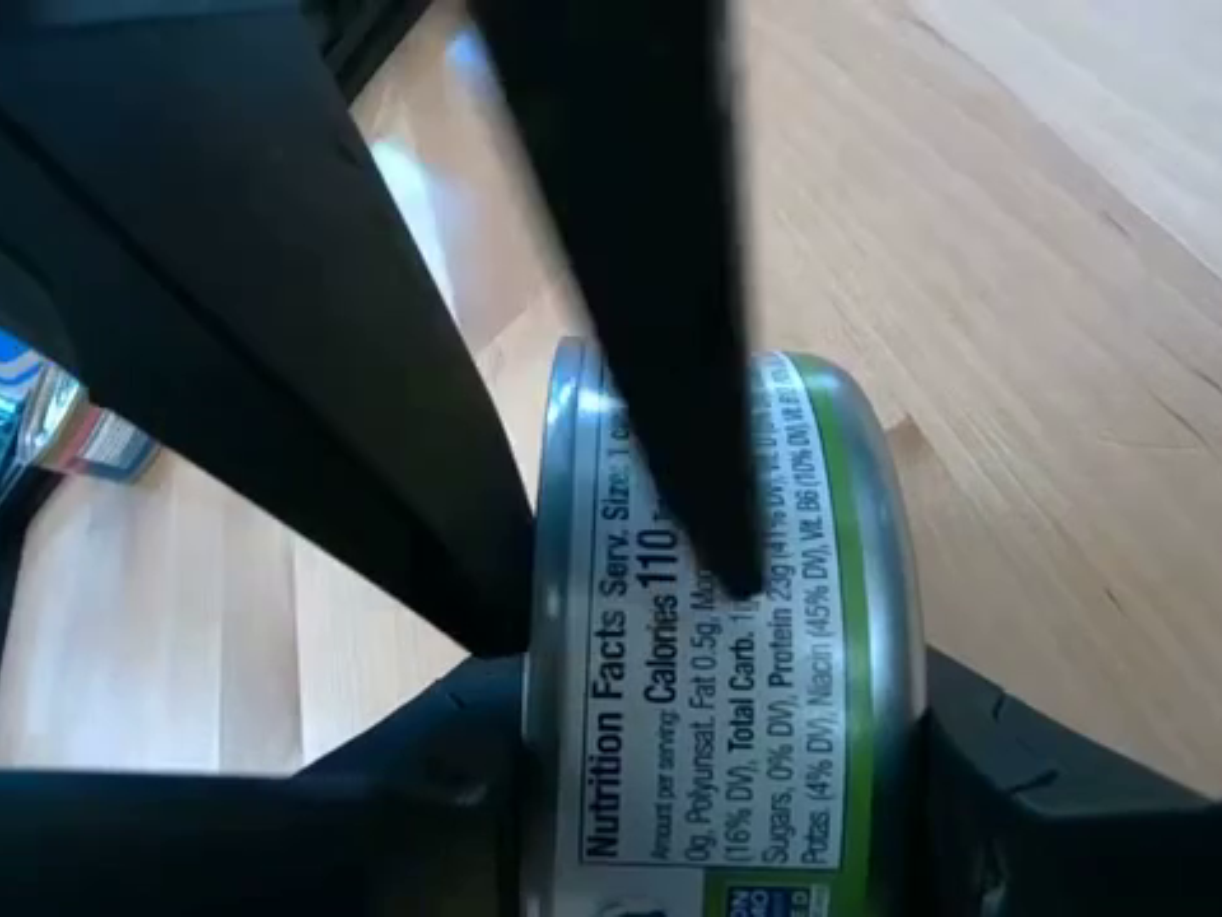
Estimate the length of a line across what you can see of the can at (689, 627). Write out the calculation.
Physical size ≈ 3.1 cm
Endpoints: (533, 627), (917, 627)
Size in pixels = 917 − 533 = 384 px
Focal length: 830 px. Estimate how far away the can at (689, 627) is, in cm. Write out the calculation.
Depth = focal length × physical size / size in pixels = 830 × 3.1 / 384 = 6.7 cm
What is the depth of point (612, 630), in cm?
6.5
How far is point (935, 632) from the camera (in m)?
0.130
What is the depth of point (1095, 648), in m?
0.114
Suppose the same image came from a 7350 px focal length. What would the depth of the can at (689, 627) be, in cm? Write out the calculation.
Depth = focal length × physical size / size in pixels = 7350 × 3.1 / 384 = 59.3 cm
